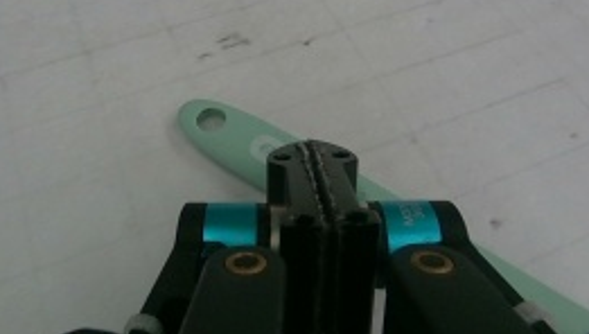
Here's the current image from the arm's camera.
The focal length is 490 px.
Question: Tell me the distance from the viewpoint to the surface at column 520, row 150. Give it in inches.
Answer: 4.9 in

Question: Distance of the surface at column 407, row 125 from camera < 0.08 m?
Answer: No

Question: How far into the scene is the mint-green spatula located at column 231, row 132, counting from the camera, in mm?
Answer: 121 mm

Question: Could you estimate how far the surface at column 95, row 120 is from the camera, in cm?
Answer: 12.2 cm

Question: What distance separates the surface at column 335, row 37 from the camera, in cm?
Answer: 14.1 cm

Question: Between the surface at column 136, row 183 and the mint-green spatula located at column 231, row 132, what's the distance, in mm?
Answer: 26 mm

